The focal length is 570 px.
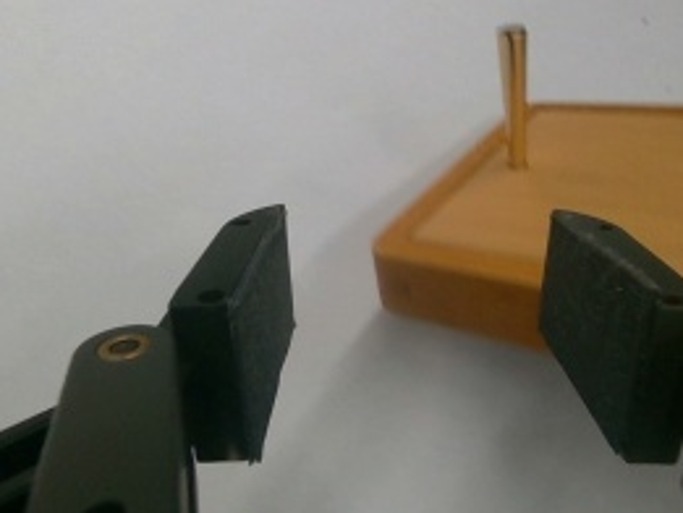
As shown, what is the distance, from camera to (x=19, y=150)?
7.75 inches

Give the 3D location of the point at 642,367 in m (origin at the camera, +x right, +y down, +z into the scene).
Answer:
(0.040, 0.015, 0.072)

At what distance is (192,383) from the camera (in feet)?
0.246

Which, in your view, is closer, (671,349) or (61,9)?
(671,349)

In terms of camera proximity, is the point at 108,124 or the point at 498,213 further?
the point at 108,124

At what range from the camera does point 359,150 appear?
21.7cm

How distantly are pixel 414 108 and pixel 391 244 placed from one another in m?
0.093

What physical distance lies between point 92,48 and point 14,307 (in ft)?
0.392

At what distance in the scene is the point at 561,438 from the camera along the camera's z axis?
0.522ft

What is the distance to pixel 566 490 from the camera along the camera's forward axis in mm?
150

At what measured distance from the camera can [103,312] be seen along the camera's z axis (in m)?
0.165

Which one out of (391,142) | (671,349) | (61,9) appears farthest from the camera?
(61,9)

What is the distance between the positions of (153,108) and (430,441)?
0.155m

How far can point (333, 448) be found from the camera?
0.150 metres

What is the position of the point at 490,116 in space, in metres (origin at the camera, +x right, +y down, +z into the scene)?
(0.063, -0.059, 0.236)

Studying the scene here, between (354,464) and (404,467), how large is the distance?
0.53 inches

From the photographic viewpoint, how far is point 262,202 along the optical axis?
0.196 meters

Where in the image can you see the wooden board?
(663, 200)
